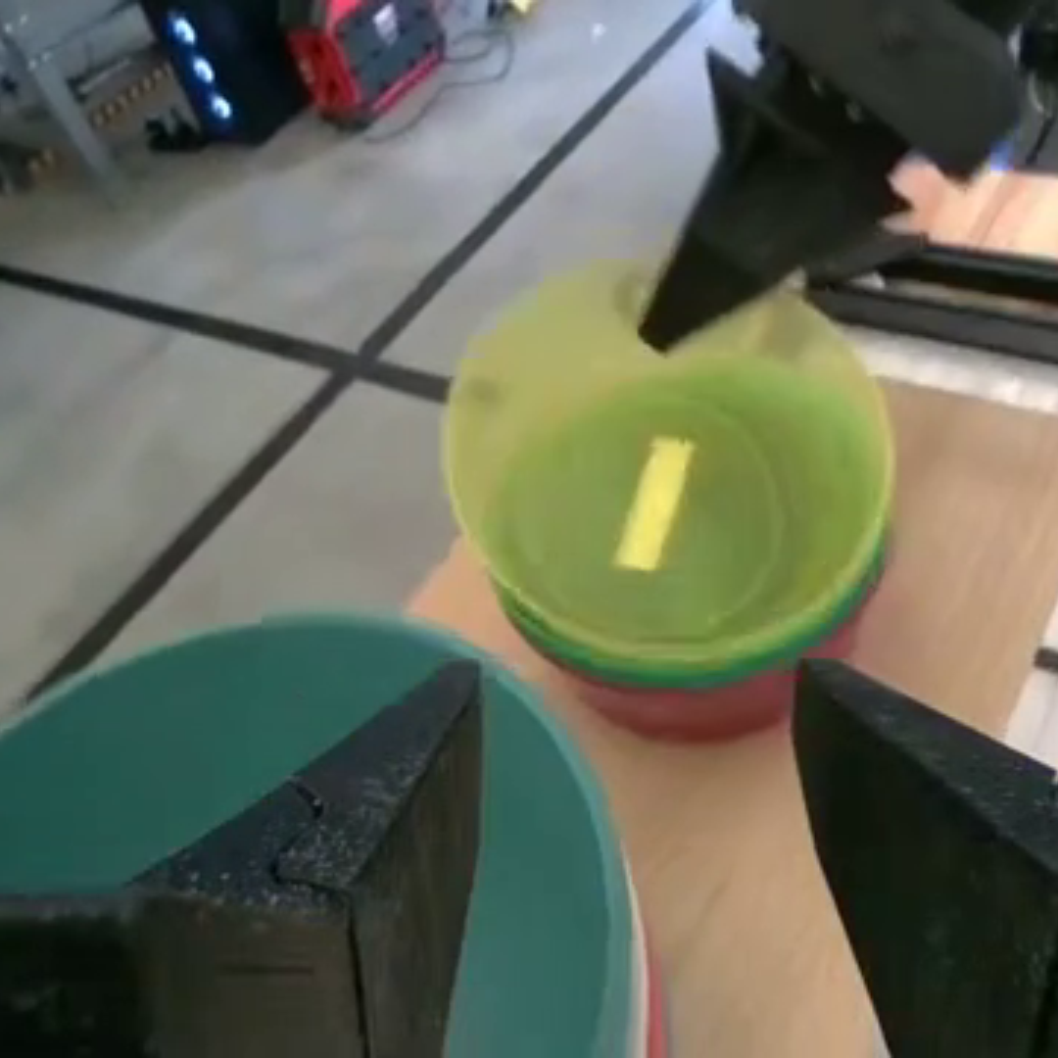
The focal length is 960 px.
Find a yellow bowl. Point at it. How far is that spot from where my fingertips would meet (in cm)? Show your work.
Where the fingertips would meet: at (640, 705), depth ≈ 11.0 cm
Yellow bowl: at (668, 506), depth ≈ 26.8 cm
Forward = object depth - fingertip depth = 26.8 - 11.0 = 15.8 cm
Right of the fingertips ≈ 2.3 cm
Down from the fingertips ≈ -2.8 cm
Distance = sqrt(forward^2 + right^2 + down^2) = sqrt(15.8^2 + 2.3^2 + (-2.8)^2) = 16.2 cm
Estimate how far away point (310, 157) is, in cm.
285.5
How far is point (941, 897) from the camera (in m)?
0.075
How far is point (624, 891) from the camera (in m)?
0.147
